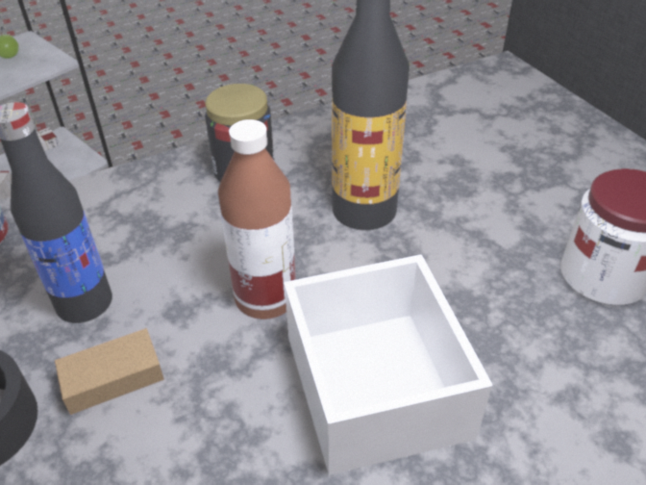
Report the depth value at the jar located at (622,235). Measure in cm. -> 60.5 cm
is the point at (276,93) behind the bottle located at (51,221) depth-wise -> yes
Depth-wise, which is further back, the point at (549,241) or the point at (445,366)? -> the point at (549,241)
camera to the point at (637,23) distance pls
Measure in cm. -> 82.1 cm
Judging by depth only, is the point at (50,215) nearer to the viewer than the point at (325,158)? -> yes
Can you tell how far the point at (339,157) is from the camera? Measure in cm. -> 69.7 cm
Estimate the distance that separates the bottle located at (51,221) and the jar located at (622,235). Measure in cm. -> 50.8 cm
